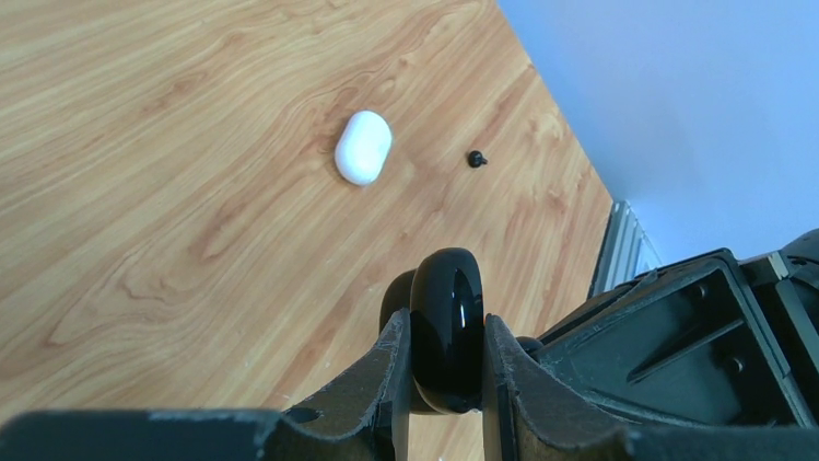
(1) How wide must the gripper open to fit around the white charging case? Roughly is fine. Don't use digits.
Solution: thirty-eight millimetres
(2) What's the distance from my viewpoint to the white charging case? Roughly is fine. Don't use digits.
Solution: three hundred sixty-seven millimetres
